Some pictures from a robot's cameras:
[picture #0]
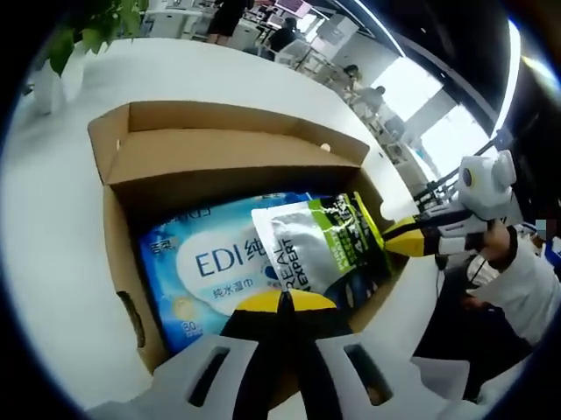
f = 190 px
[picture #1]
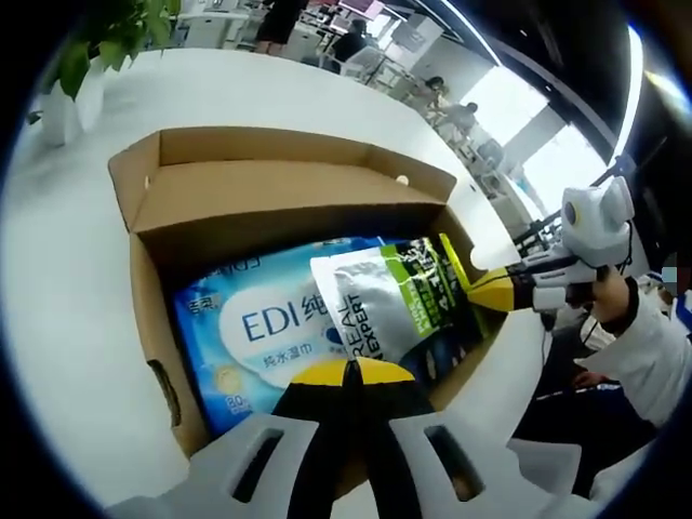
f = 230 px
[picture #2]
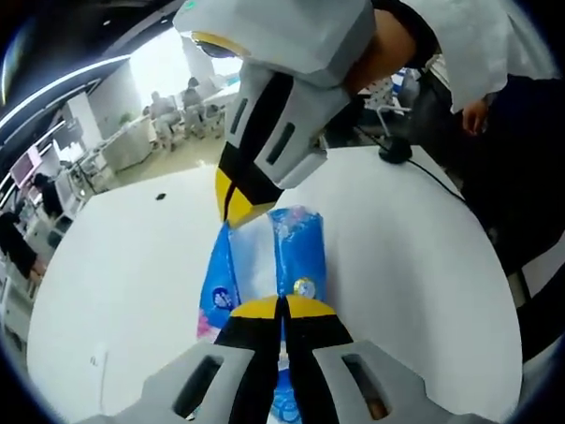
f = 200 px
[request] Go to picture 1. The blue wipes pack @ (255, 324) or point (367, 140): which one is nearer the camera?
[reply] the blue wipes pack @ (255, 324)
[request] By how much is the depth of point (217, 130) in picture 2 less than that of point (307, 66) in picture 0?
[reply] 0.694 m
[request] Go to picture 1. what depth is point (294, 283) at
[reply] 0.151 m
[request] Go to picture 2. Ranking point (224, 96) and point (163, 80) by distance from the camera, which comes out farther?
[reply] point (163, 80)
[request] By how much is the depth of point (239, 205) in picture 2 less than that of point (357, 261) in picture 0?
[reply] 0.037 m
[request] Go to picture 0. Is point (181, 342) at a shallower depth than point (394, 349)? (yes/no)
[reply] yes
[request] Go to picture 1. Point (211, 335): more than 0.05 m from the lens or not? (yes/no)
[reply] yes
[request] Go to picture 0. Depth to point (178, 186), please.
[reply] 0.112 m
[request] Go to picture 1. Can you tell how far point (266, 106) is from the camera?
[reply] 0.333 m
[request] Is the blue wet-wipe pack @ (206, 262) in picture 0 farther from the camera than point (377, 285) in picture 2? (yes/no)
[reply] no
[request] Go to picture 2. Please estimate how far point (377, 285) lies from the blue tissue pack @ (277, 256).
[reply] 0.125 m
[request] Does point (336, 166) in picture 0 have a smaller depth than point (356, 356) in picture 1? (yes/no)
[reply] no
